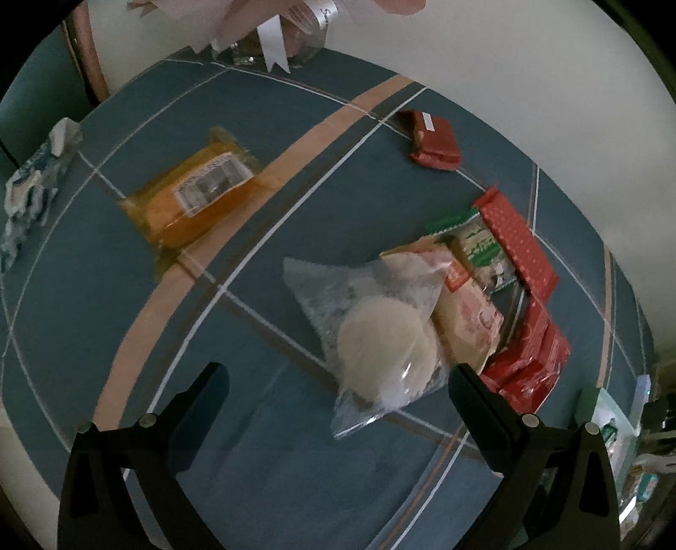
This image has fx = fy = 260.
- Out of point (161, 127) and the orange packet at (198, 195), which is closer in?
= orange packet at (198, 195)
- Distance from the blue plaid tablecloth at (295, 465) to point (161, 127)? Answer in centimetres.
= 33.5
- The blue plaid tablecloth at (295, 465) is how far from the camera? Answer in centimetres.
= 13.1
